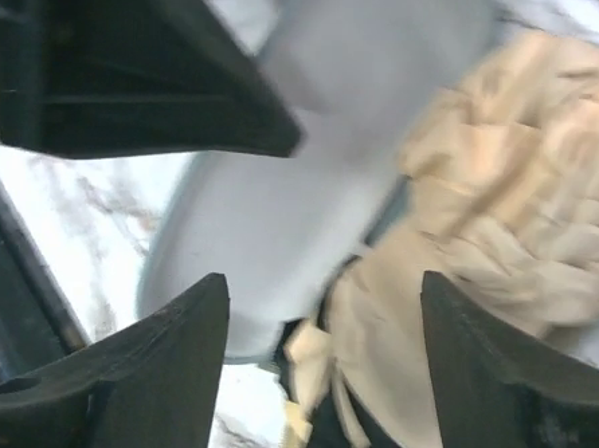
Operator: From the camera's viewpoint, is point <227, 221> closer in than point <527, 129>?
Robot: no
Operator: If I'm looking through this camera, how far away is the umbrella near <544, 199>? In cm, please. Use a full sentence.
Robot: Along the camera's viewing axis, the umbrella near <544, 199> is 13.3 cm out.
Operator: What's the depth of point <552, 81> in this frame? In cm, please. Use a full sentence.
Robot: The camera sees point <552, 81> at a depth of 13.8 cm.
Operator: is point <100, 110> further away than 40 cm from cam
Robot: no
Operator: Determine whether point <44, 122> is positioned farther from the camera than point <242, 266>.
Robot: no
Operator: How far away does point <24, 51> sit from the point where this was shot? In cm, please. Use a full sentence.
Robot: The estimated depth of point <24, 51> from the camera is 12.2 cm.
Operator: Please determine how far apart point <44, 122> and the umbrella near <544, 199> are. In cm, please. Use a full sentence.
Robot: The actual distance between point <44, 122> and the umbrella near <544, 199> is close to 13.2 cm.
